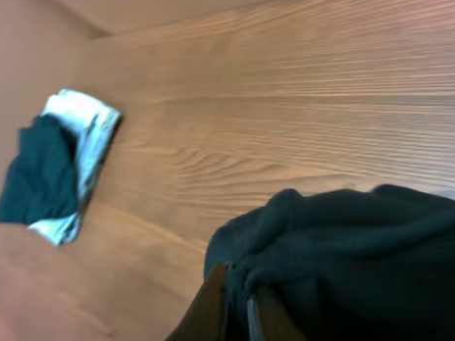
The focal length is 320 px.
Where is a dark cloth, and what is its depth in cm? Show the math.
Pixel: (38, 195)
Endpoints: (36, 118), (36, 220)
Apparent span = 220 − 118 = 102 px
Physical span ≈ 19.4 cm
Depth = focal length × physical span ÷ apparent span = 320 × 19.4 ÷ 102 = 60.9 cm
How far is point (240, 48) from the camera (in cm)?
49.6
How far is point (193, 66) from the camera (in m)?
0.55
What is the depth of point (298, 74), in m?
0.42
